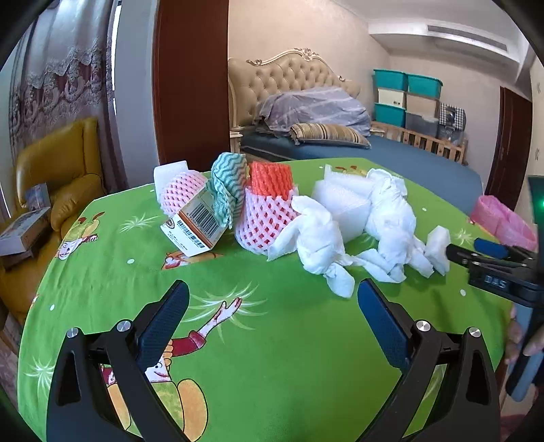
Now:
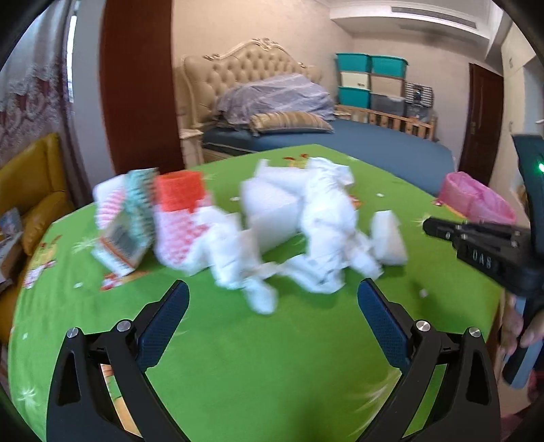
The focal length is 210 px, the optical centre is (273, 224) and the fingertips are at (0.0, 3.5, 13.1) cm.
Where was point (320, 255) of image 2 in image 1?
[389, 250]
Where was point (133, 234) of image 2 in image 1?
[217, 214]
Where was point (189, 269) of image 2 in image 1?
[273, 253]
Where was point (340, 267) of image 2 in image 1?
[404, 262]
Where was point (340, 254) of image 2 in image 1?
[405, 251]
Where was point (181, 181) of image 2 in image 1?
[275, 170]
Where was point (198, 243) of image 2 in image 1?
[290, 228]
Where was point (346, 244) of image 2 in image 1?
[410, 243]
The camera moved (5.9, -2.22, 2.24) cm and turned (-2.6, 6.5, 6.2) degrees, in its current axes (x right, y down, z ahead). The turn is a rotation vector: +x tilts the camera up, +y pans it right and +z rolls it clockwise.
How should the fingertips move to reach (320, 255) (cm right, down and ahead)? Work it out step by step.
Same point in image 1: (389, 250)
Lens distortion: too large to triangulate
Estimated depth ~ 18.4 cm
Right of the camera = (x - centre x) * depth / focal length = (320 - 273) * 18.4 / 210 = 4.1 cm
Down from the camera = (y - centre y) * depth / focal length = (255 - 224) * 18.4 / 210 = 2.7 cm
From the fingertips = (right, down, depth) - fingertips = (4.1, 2.7, 18.4) - (0.0, 3.5, 13.1) = (4.1, -0.8, 5.3) cm
Would closing now pinch that exact spot? no
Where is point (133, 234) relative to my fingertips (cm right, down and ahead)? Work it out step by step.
Same point in image 1: (217, 214)
Lens distortion: too large to triangulate
Estimated depth ~ 18.3 cm
Right of the camera ~ -14.6 cm
Down from the camera ~ 1.0 cm
From the fingertips = (right, down, depth) - fingertips = (-14.6, 1.0, 18.3) - (0.0, 3.5, 13.1) = (-14.6, -2.5, 5.2) cm
Would closing now pinch that exact spot? no
